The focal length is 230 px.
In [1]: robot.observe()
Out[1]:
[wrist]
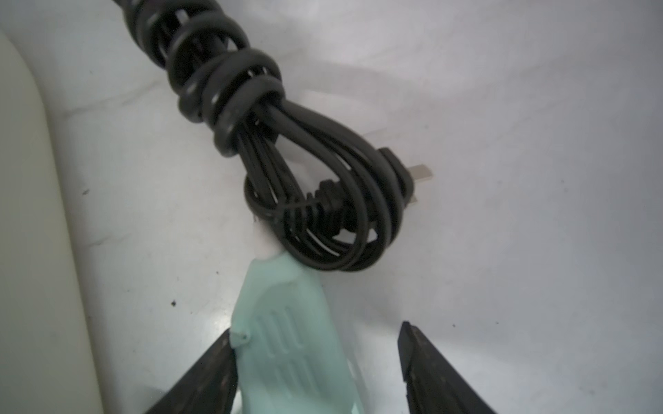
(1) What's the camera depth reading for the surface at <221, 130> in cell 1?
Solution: about 0.065 meters
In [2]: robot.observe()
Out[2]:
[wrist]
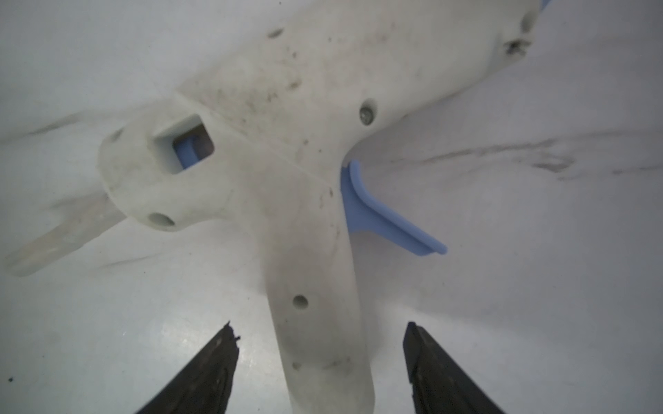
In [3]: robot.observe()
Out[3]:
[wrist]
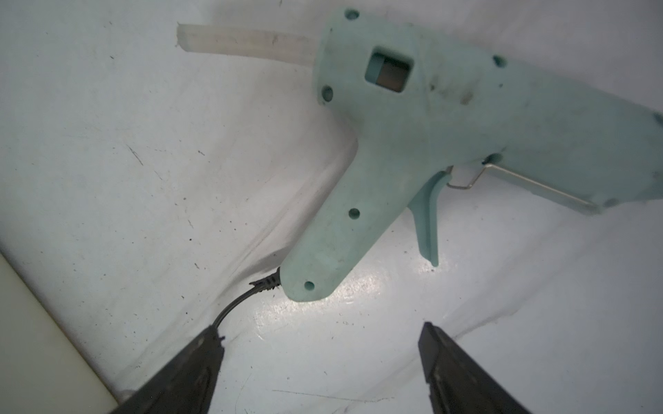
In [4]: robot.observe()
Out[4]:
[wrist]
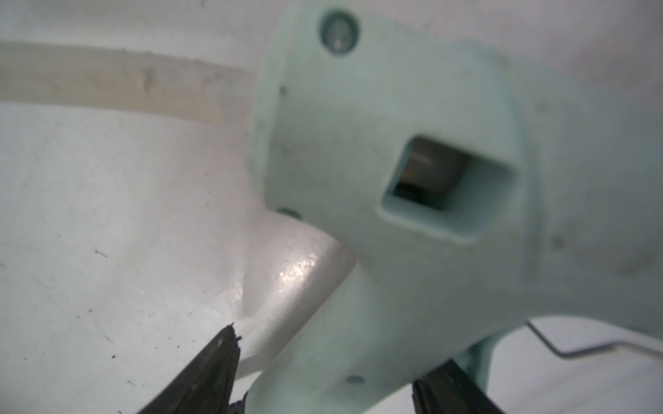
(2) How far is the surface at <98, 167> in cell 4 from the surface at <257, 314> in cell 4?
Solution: about 0.077 meters
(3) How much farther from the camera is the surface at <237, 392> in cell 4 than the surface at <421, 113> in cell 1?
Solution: 0.034 meters
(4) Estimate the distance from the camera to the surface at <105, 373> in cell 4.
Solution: about 0.122 meters
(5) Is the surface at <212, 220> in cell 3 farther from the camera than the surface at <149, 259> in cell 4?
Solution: yes
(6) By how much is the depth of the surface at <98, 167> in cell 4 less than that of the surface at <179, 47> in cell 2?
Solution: 0.025 meters
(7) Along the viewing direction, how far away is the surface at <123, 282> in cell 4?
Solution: about 0.097 meters
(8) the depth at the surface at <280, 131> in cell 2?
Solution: about 0.070 meters
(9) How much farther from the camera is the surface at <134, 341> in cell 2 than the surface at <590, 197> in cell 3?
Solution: 0.028 meters
